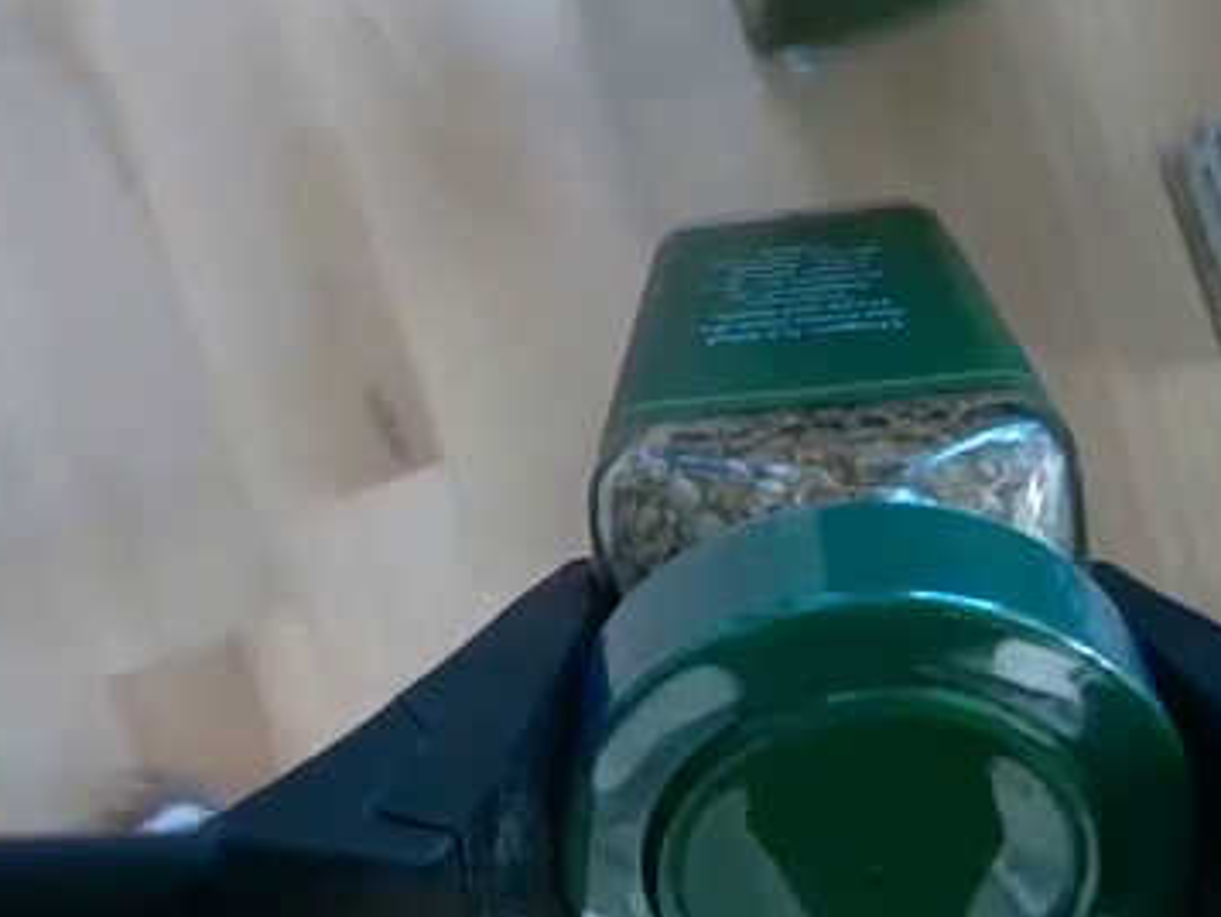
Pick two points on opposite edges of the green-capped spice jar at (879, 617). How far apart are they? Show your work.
Real span ≈ 3.4 cm
Edge pixels: (613, 617), (1120, 617)
Apparent span = 1120 - 613 = 507 px
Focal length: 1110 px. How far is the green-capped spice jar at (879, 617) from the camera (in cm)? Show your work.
Depth = focal length * real span / apparent span = 1110 * 3.4 / 507 = 7.4 cm
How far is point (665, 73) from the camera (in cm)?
19.4
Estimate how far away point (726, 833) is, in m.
0.071
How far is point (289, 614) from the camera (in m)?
0.240
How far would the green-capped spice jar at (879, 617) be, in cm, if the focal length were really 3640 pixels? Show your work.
Depth = focal length * real span / apparent span = 3640 * 3.4 / 507 = 24.4 cm
